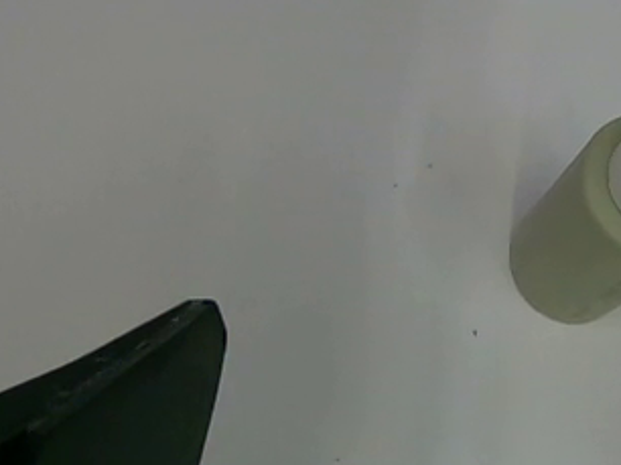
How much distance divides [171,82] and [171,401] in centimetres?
34.6

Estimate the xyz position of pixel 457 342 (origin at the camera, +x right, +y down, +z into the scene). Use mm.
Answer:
(77, 57, 410)

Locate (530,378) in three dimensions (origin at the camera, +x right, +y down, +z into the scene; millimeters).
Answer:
(115, 77, 404)

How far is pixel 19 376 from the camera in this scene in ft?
1.32

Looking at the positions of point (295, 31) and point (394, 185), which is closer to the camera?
point (394, 185)

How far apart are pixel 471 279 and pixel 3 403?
1.111 ft

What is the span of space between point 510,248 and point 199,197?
0.552ft

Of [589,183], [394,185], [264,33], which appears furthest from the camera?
[264,33]

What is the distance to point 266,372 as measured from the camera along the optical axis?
0.40m

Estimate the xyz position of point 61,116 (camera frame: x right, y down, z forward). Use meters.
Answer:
(-0.130, -0.062, 0.447)

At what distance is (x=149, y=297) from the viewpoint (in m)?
0.41

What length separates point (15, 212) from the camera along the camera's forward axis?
428mm

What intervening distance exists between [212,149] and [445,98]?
0.14 meters

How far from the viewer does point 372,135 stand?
44.8 centimetres

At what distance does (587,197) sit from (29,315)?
27.2cm

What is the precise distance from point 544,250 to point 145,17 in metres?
0.26

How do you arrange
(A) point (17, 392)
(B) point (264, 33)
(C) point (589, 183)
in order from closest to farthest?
(A) point (17, 392) → (C) point (589, 183) → (B) point (264, 33)

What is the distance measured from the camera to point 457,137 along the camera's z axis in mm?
449

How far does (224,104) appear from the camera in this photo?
0.45 m

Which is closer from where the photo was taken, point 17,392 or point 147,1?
point 17,392

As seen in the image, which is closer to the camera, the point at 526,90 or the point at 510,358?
the point at 510,358

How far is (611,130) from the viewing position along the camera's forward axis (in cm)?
31.4

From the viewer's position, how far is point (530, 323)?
0.41m
